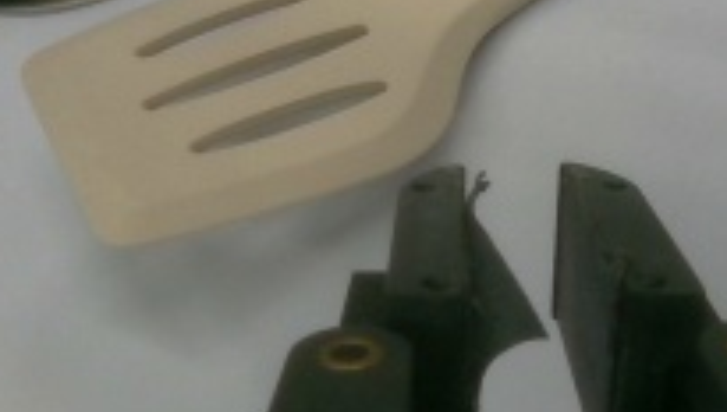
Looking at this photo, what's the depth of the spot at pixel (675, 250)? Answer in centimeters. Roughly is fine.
Maybe 8 centimetres.

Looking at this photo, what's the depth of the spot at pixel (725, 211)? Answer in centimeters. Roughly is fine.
Maybe 18 centimetres.

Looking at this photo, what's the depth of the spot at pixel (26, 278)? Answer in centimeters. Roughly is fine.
Maybe 22 centimetres.

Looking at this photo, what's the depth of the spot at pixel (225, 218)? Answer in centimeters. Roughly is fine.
Maybe 18 centimetres.

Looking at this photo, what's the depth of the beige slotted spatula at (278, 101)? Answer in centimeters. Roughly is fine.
Maybe 19 centimetres.

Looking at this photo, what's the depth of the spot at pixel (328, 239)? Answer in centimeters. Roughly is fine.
Maybe 21 centimetres.

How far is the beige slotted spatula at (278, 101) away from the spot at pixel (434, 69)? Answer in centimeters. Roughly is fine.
It's about 4 centimetres.

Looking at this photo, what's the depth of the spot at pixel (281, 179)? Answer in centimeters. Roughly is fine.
About 18 centimetres from the camera.

